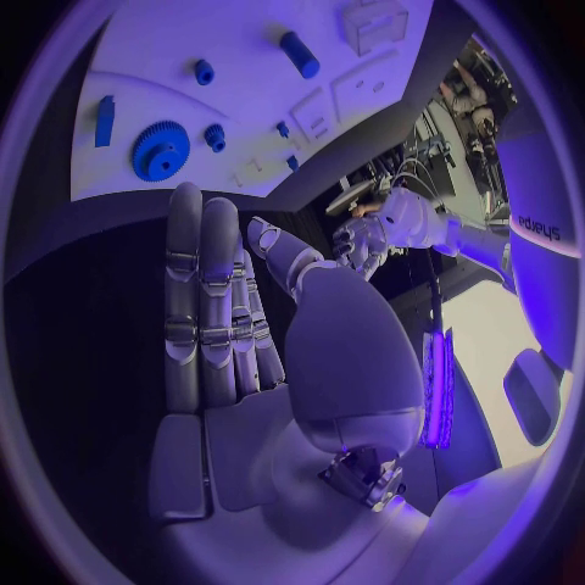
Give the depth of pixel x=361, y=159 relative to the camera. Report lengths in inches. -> 20.2 in or so.
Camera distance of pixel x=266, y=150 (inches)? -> The camera is 9.2 in from pixel x=266, y=150.
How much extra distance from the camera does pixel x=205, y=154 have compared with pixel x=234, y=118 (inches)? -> 0.9 in farther.
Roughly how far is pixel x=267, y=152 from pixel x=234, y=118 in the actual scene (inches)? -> roughly 4.2 in
